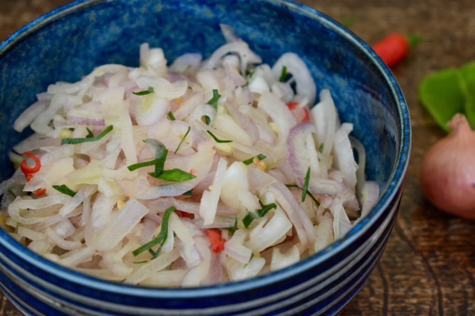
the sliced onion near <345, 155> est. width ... 0.2 inches
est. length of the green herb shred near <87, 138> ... 0.6 inches
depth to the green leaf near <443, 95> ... 14.2 inches
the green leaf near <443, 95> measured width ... 1.0 inches
